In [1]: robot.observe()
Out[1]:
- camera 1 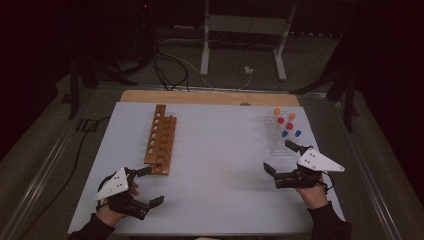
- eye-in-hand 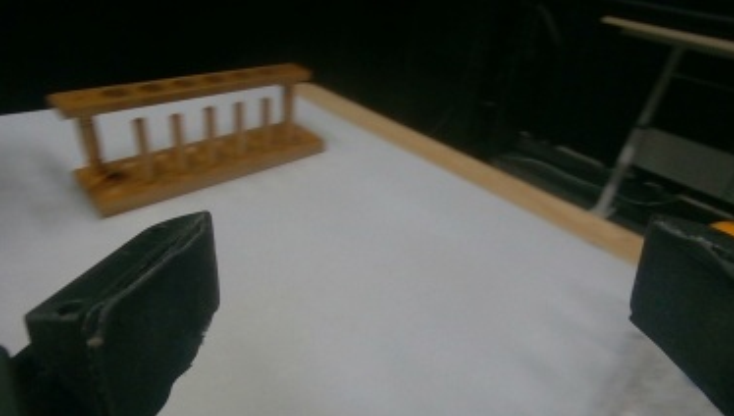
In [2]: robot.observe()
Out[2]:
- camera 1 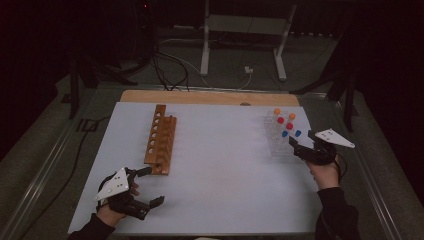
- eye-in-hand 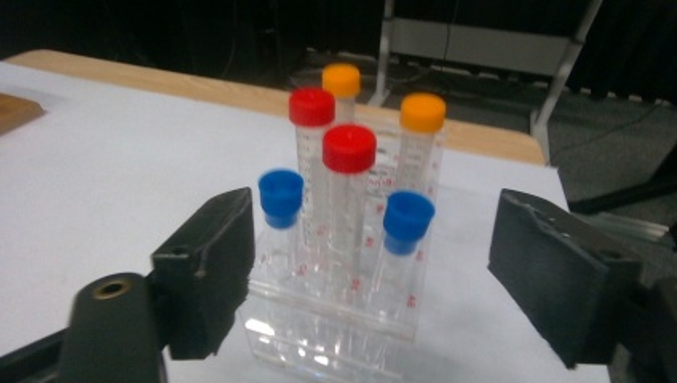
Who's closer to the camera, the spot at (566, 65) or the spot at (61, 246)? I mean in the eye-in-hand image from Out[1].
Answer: spot at (61, 246)
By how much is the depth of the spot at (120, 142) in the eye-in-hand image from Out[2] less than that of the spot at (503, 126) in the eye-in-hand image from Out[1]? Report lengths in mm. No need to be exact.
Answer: 1441
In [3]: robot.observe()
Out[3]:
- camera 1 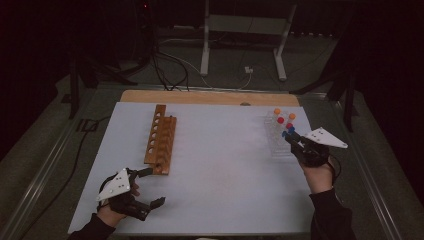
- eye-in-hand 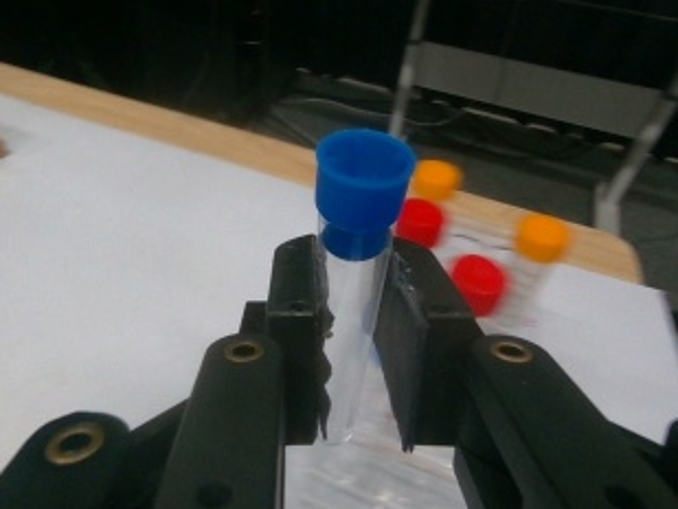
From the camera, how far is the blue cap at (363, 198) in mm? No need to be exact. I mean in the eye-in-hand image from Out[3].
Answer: 63
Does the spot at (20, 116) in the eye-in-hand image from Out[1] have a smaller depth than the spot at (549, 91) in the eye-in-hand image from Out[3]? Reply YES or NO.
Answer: YES.
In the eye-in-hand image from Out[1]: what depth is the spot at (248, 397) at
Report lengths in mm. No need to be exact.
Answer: 241
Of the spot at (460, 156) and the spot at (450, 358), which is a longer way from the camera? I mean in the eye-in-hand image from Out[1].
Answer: spot at (460, 156)
